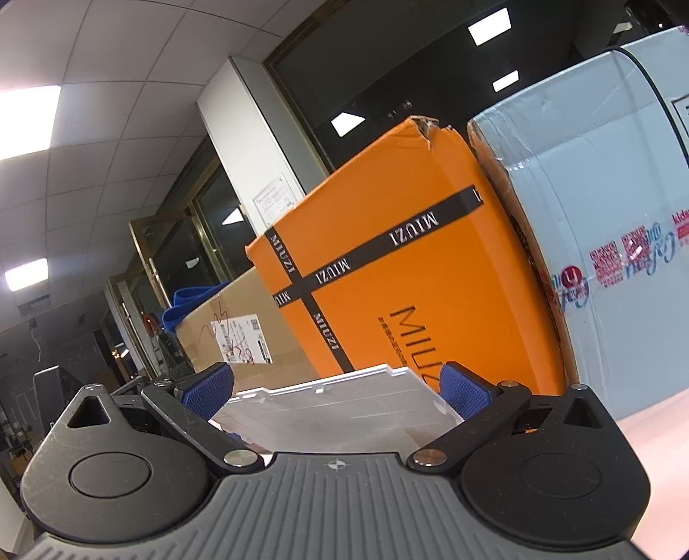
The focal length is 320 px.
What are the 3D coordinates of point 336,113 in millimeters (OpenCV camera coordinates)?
(9, -1829, 3025)

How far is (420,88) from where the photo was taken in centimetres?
289.8

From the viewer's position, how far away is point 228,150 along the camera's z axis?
6.619 ft

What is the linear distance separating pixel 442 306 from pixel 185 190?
134.44 inches

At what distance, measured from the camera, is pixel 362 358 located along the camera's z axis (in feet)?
0.886

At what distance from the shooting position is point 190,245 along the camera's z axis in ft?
10.759

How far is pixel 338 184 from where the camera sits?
218 millimetres

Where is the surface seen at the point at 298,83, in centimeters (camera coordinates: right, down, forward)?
(-31.5, -176.0, 236.0)

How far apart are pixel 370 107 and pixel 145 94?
2.385 meters

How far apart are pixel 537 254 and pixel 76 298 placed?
5455mm

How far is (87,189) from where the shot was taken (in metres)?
2.130

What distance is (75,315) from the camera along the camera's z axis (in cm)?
382.9

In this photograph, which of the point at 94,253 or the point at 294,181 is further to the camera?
the point at 94,253

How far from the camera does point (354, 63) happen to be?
97.31 inches

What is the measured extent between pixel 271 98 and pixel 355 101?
5.151 feet

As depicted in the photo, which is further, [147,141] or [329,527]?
[147,141]

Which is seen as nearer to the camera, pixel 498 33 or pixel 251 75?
pixel 251 75

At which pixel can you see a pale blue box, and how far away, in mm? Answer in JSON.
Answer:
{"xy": [603, 257], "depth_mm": 170}

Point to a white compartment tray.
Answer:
[341,408]
